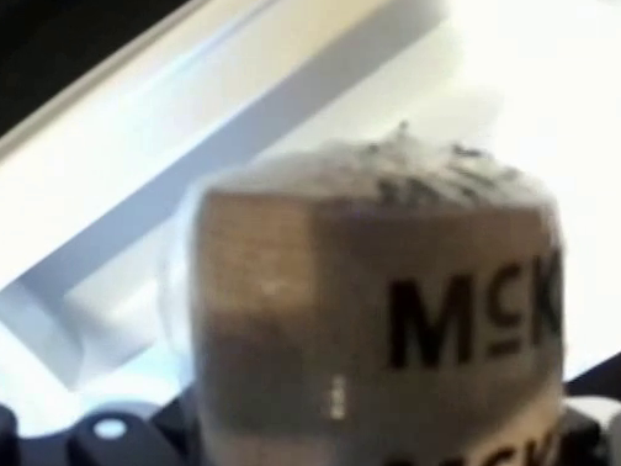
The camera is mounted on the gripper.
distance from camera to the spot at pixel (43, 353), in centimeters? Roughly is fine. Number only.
16
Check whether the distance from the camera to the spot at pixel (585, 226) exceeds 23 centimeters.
No
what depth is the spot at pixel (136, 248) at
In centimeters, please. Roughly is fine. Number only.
16
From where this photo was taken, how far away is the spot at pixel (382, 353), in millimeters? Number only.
115
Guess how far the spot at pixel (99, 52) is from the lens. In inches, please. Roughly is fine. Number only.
6
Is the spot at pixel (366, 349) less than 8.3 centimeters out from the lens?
No
